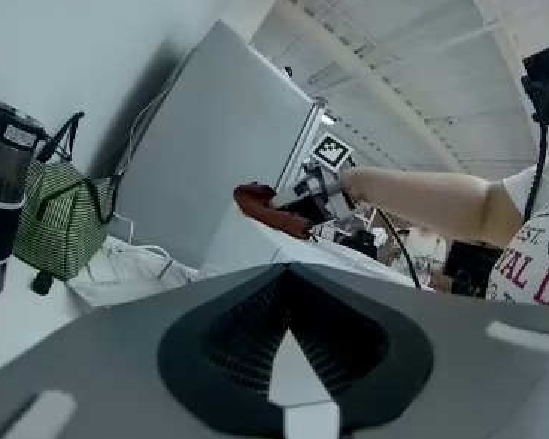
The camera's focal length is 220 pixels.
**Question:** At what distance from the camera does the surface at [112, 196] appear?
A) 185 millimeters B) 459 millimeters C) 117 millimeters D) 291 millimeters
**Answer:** B)

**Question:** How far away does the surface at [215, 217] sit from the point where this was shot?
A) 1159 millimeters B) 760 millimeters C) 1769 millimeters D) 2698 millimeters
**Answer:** B)

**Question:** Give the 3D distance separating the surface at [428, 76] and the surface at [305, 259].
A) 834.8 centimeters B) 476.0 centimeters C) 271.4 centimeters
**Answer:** C)

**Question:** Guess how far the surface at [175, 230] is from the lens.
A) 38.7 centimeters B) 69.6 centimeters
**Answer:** B)

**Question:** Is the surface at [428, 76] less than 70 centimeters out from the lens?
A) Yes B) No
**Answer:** B)

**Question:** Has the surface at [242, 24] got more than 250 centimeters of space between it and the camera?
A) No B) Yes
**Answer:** A)

